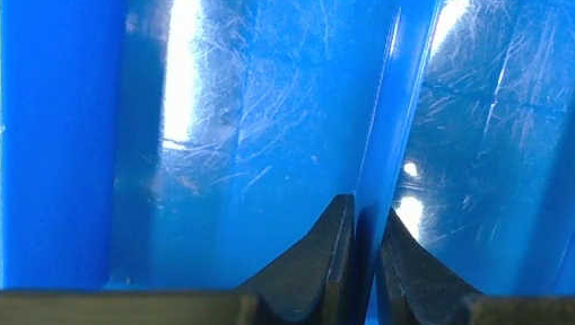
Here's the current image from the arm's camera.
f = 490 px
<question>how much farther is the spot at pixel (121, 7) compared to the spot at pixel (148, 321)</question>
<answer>~11.5 cm</answer>
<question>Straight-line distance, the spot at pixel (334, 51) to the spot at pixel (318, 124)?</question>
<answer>~2.4 cm</answer>
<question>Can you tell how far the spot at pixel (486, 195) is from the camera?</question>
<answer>~15.9 cm</answer>
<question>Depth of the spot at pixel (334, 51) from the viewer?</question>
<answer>~15.0 cm</answer>
